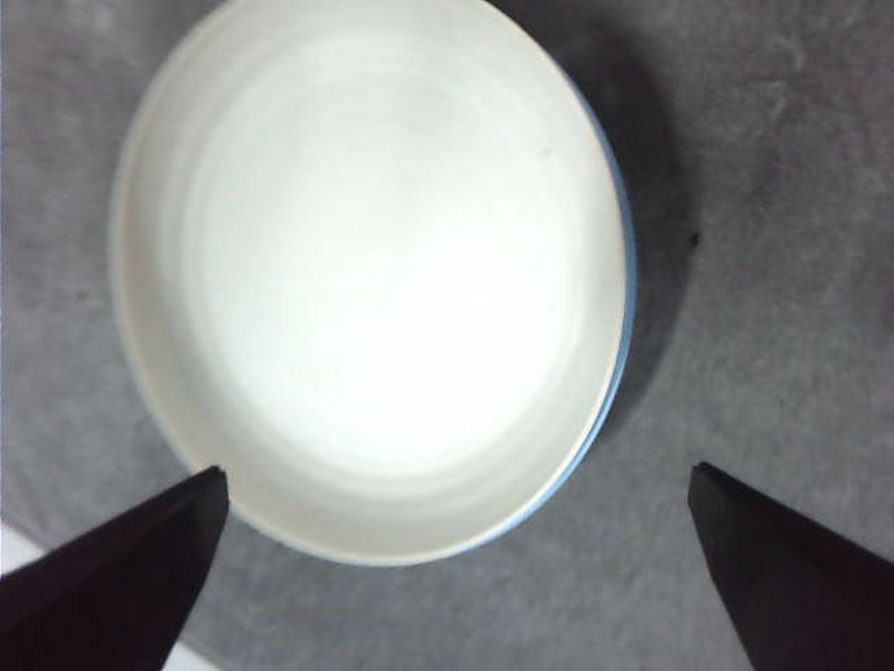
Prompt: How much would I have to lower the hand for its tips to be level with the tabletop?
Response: 0.106 metres.

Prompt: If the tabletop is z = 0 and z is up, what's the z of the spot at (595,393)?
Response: 0.019 metres.

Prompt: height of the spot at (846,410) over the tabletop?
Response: 0.000 metres.

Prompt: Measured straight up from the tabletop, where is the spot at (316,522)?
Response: 0.022 metres.

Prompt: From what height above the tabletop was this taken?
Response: 0.212 metres.

